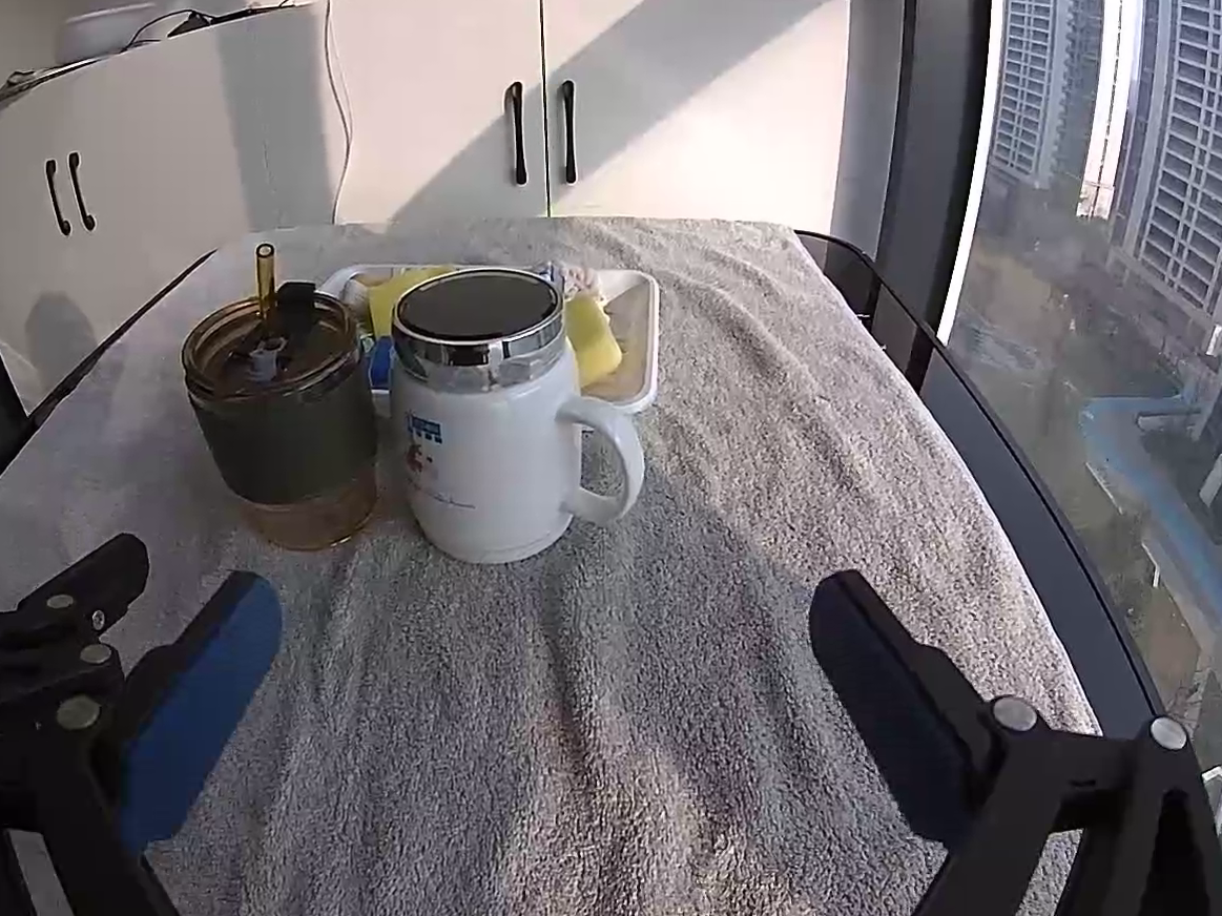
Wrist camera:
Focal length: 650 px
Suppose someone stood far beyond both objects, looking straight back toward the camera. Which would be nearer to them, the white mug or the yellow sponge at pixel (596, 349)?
the yellow sponge

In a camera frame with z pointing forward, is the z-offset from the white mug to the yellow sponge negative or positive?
positive

